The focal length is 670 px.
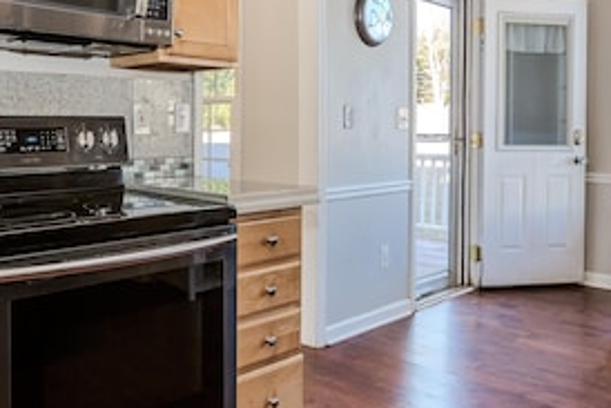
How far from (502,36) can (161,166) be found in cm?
308

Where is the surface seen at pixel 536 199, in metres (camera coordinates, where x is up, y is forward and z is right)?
(0.06, 4.93, 1.55)

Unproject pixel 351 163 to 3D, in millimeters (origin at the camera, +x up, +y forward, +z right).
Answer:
(227, 3648, 226)

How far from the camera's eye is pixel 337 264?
11.9 ft

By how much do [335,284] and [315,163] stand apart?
2.19ft

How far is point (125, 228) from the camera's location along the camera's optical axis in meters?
1.65

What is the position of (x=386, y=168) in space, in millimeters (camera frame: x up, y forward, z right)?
(220, 3945, 444)

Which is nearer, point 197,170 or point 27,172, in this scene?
point 27,172

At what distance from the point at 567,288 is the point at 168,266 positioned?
12.9ft

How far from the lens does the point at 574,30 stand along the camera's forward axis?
488cm

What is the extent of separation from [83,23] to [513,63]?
3.70 m

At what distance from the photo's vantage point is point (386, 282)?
404 centimetres

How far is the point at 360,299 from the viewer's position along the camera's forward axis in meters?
3.83

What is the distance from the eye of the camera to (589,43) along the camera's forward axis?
5079 mm

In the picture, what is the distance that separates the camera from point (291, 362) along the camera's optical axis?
7.85 feet

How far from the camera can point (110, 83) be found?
7.72ft

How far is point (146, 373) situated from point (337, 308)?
1.96 metres

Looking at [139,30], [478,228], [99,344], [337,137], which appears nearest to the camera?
[99,344]

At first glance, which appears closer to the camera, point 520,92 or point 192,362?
point 192,362

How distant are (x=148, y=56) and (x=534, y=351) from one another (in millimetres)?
2537

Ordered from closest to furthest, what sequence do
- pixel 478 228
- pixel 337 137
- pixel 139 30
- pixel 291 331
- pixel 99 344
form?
pixel 99 344
pixel 139 30
pixel 291 331
pixel 337 137
pixel 478 228

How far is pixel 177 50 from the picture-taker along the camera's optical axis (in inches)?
85.6

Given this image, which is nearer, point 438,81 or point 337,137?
point 337,137
